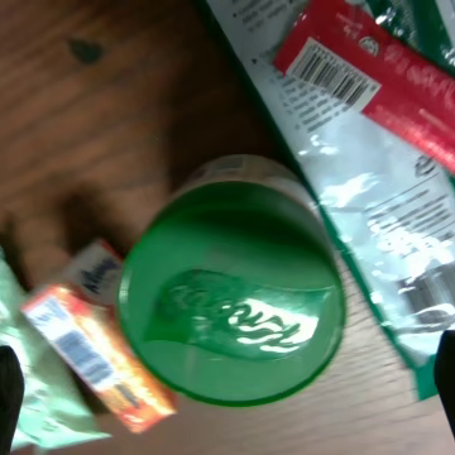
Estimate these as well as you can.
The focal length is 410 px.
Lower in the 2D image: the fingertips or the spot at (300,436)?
The spot at (300,436).

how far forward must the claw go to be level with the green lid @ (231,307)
20 mm.

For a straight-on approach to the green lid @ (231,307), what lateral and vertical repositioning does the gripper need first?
Right: 4 mm; up: 5 mm.

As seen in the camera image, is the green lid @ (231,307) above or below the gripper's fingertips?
Above.

